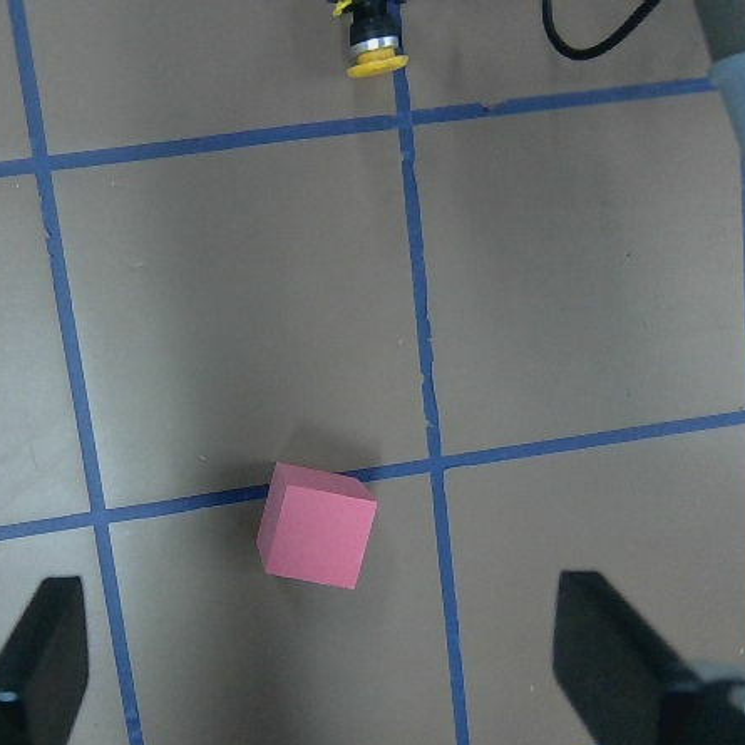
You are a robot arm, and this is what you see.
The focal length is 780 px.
If the gripper were to line up with the pink cube, would it shift left or right?
Answer: right
